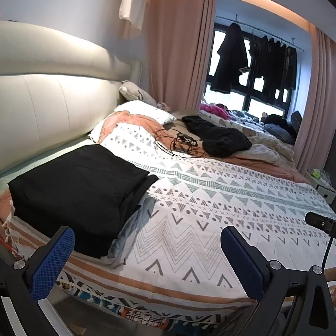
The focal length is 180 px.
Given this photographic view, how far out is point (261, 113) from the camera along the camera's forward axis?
243.9 centimetres

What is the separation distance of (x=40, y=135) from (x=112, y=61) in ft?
2.866

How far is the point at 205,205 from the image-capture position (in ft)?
1.980

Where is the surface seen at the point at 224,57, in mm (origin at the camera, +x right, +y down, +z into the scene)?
(706, -1292, 1698)

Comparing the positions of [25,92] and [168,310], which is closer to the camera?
[168,310]

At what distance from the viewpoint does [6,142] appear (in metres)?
0.420

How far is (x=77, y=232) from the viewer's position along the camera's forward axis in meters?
0.248

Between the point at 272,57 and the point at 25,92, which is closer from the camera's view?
the point at 25,92

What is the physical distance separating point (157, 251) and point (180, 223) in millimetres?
131

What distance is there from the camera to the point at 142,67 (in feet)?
5.326

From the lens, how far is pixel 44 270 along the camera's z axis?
0.058 metres

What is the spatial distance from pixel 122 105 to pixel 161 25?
1.088m

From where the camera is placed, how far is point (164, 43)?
1.483 meters

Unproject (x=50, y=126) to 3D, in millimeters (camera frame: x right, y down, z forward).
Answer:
(-517, -194, 637)

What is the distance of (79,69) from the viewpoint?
31.85 inches

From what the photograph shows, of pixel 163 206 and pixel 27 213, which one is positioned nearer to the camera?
pixel 27 213

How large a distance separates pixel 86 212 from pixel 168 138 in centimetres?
90.1
